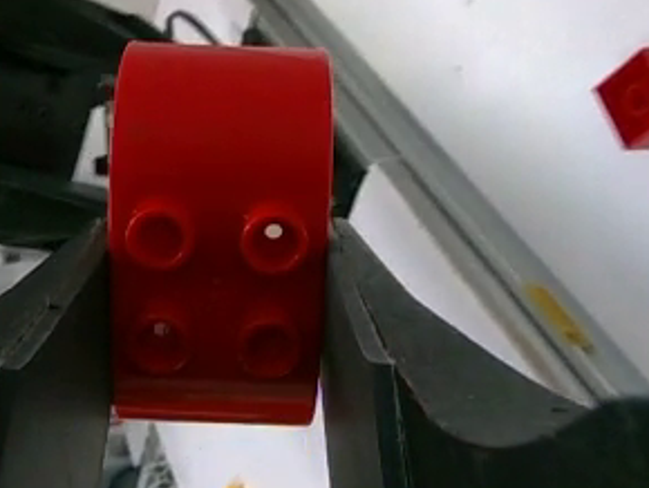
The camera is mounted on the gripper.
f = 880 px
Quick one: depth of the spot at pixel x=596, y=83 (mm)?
414 millimeters.
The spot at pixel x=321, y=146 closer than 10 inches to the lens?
Yes.
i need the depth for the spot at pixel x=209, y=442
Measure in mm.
865 millimeters.
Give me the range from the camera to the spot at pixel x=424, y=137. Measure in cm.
53.5 centimeters.
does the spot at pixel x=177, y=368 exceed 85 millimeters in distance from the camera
Yes.
